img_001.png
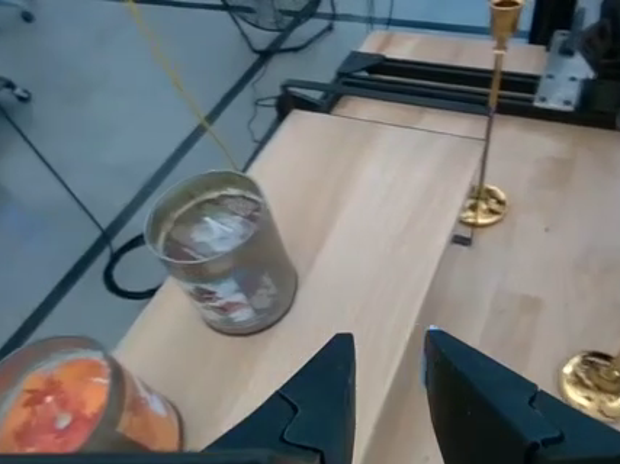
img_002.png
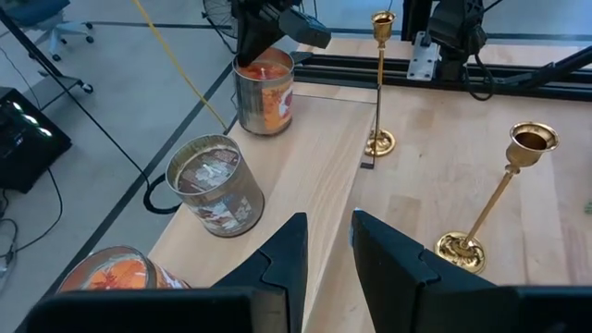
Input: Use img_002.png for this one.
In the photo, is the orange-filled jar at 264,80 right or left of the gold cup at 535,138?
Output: left
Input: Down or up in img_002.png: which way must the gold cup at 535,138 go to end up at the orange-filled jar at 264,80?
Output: up
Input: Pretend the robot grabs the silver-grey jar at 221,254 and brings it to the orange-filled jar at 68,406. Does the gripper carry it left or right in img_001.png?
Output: left
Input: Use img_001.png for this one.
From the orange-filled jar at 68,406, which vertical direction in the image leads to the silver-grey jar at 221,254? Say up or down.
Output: up
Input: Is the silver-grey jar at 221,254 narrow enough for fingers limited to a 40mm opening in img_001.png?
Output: No
